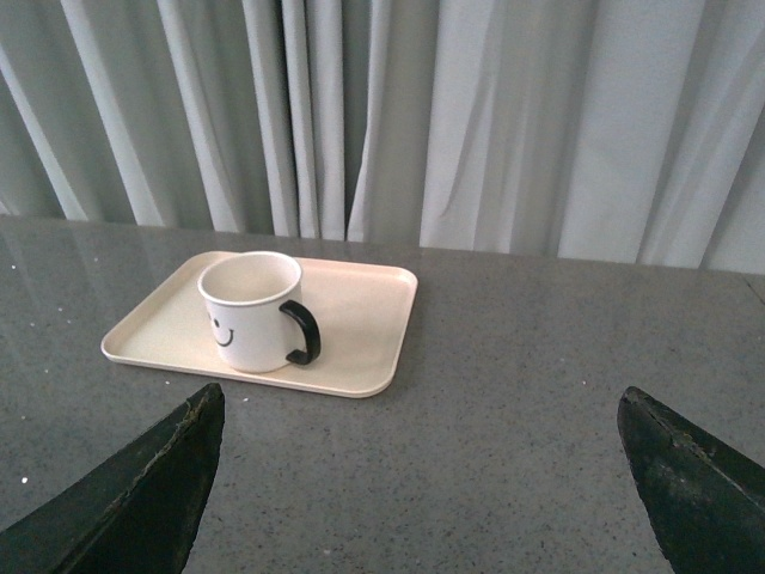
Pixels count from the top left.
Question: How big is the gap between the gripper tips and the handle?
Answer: Right now, the handle is 0.329 metres from the gripper tips.

